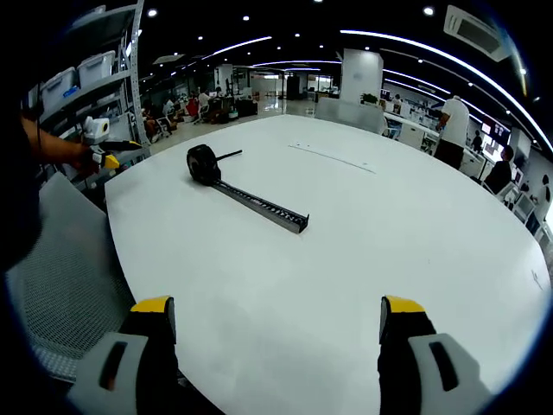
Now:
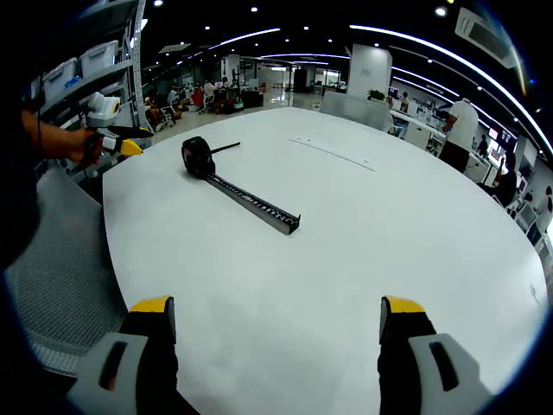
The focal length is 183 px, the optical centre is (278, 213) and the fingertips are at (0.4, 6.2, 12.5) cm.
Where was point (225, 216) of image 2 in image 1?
[232, 220]
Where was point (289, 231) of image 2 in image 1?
[299, 230]
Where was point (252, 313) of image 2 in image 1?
[255, 315]
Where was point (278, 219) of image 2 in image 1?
[288, 219]
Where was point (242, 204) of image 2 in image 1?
[251, 207]
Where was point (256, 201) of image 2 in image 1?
[264, 204]
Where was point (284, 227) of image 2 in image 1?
[294, 227]
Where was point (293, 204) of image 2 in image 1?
[298, 204]
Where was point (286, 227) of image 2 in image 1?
[296, 227]
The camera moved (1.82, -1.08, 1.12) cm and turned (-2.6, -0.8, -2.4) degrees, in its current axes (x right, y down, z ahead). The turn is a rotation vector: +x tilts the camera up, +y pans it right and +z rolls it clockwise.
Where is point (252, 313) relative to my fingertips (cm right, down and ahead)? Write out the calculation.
Same point in image 1: (255, 315)
Lens distortion: too large to triangulate
Estimated depth ~ 18.2 cm
Right of the camera ~ -2.8 cm
Down from the camera ~ 11.2 cm
Offset = (right, down, depth) - fingertips = (-2.8, 11.2, 18.2) - (0.4, 6.2, 12.5) = (-3.2, 5.0, 5.7) cm
Is that point where the fingertips would close? no
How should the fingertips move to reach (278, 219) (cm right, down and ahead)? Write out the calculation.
Same point in image 1: (288, 219)
Lens distortion: small
With the camera's turn undone = (288, 219) rotated by (2.6, 0.8, 2.4) degrees = (290, 211)
Disparity in x = 290 - 278 = 12 px
Pixels from centre = 290 - 278 = 12 px
Depth = (focal length * move right - pixels from centre * move ahead) / disparity = (183 * 1.82 - 12 * 1.12) / 12 = (333.06 - 13.44) / 12 = 319.62 / 12 = 26.6 cm
Right of the camera = (x - centre x) * depth / focal length = (278 - 278) * 26.6 / 183 = 0.0 cm
Down from the camera = (y - centre y) * depth / focal length = (219 - 213) * 26.6 / 183 = 0.9 cm
Offset = (right, down, depth) - fingertips = (0.0, 0.9, 26.6) - (0.4, 6.2, 12.5) = (-0.4, -5.3, 14.1) cm
Is that point where the fingertips would close? no
